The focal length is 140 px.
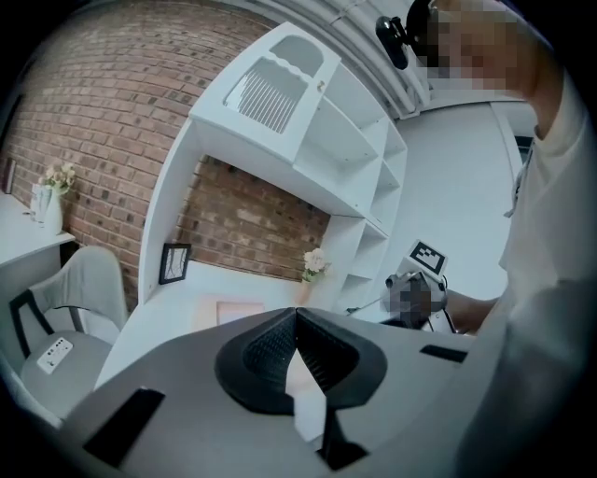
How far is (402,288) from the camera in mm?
158

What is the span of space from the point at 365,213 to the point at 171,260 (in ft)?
2.636

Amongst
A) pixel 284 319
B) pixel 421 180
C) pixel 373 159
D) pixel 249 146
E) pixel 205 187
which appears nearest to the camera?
pixel 284 319

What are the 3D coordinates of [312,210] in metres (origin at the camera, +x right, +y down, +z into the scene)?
(0.103, -0.170, 0.826)

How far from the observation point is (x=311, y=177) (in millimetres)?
424

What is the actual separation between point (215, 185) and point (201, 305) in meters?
0.494

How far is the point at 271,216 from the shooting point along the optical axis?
0.714m

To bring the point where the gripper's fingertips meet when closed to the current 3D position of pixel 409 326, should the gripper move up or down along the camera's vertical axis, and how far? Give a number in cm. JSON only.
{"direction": "down", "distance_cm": 6.6}

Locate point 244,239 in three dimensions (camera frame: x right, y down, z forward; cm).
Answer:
(-25.0, 0.3, 67.2)

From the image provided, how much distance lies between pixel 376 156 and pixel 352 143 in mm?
142

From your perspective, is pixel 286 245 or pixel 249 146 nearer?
pixel 249 146

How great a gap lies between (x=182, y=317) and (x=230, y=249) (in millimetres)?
384

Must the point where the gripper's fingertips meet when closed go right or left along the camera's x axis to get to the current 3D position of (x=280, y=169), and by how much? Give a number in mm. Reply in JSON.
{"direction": "left", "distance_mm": 58}

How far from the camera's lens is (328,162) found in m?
0.726

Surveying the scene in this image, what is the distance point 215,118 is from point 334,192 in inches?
16.57

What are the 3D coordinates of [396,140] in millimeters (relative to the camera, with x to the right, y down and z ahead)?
(669, -652, 700)

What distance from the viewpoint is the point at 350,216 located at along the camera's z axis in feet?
2.190

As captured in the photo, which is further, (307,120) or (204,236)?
(204,236)

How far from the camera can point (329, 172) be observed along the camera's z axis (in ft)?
2.430

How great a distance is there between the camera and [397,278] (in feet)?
0.668

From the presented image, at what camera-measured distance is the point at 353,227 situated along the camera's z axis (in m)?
0.641

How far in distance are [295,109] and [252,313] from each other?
69.5 cm

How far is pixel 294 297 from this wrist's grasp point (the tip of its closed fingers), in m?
0.698

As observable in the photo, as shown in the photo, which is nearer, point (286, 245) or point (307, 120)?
point (307, 120)

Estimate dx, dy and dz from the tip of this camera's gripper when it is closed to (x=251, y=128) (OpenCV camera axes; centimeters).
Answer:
(-12.1, -33.6, 18.7)

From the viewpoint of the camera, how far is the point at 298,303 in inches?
27.47

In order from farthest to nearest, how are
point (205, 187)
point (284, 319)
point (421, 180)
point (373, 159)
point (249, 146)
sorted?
point (421, 180) > point (373, 159) > point (205, 187) > point (249, 146) > point (284, 319)
